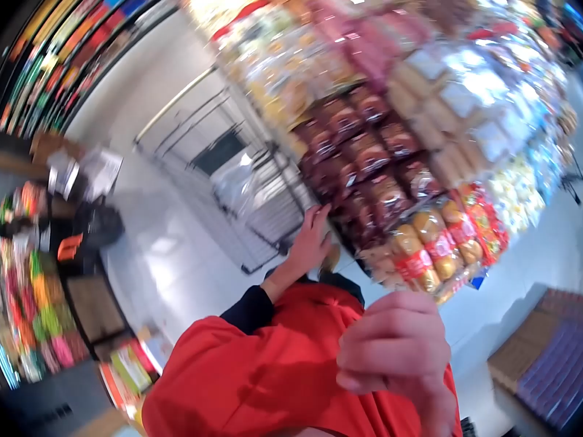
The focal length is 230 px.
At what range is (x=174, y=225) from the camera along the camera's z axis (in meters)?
1.856

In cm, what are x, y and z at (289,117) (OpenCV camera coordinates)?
(-0.6, -25.9, 53.6)

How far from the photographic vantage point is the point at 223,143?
40.47 inches

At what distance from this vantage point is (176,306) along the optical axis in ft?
6.169

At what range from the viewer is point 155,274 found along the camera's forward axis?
1.888 metres

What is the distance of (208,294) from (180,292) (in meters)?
0.316

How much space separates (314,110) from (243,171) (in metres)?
0.713

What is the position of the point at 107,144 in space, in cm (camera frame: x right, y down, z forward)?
(-215.4, -85.5, 184.0)

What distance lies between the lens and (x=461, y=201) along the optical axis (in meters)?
0.427

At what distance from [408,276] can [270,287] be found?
0.322 metres

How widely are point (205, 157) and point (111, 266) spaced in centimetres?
204.0

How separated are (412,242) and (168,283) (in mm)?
2147

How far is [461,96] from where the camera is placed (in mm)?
280

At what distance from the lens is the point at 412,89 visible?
34.6cm

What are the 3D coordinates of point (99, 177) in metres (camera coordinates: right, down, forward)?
(-2.279, -0.478, 1.892)

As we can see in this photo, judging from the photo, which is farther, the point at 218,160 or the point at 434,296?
the point at 218,160

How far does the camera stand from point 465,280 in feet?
1.417

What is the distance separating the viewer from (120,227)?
1940 millimetres

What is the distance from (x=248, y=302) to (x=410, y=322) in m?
0.424
